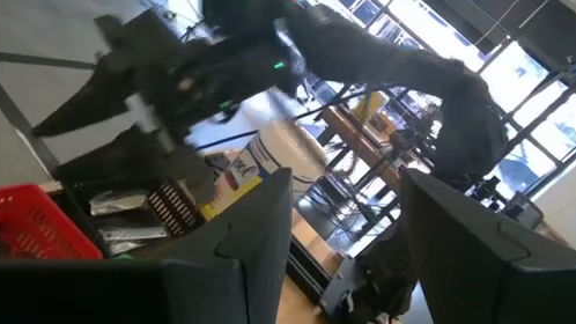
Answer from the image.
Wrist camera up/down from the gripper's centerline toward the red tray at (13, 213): Down
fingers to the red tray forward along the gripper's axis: 8 inches
